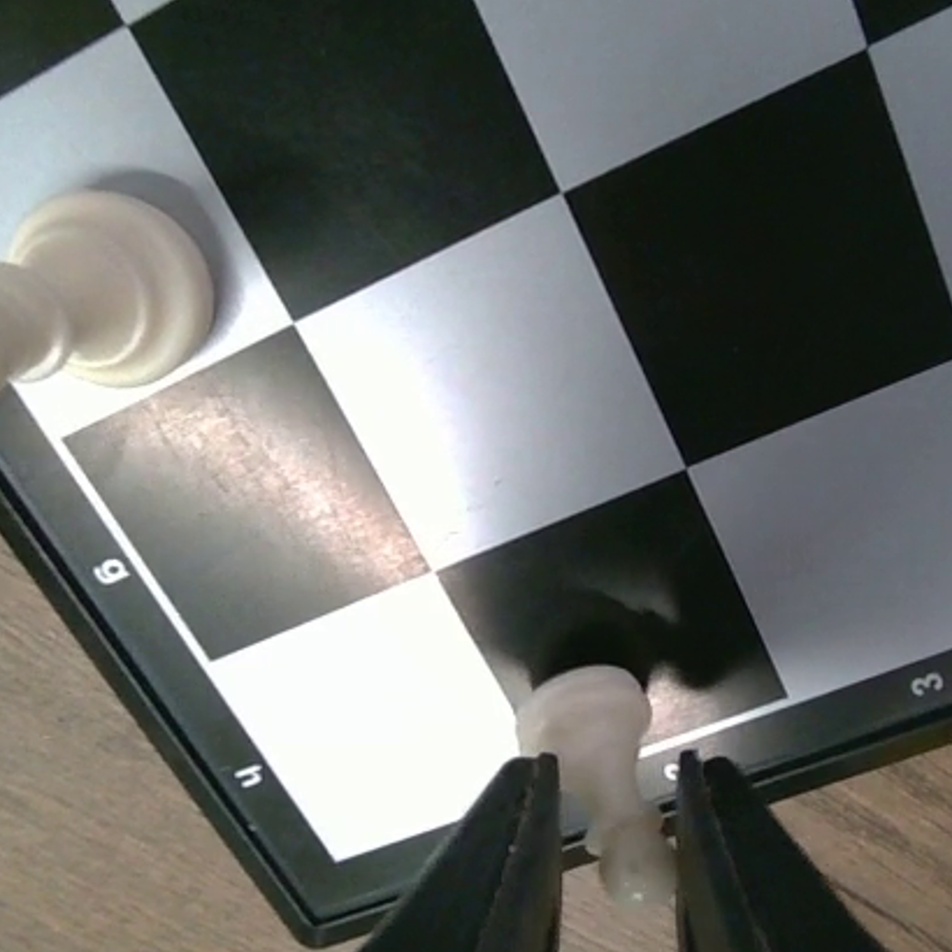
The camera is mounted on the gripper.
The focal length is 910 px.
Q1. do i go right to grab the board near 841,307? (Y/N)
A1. Y

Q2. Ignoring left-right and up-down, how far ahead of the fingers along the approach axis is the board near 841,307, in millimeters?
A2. 20 millimeters from the fingertips.

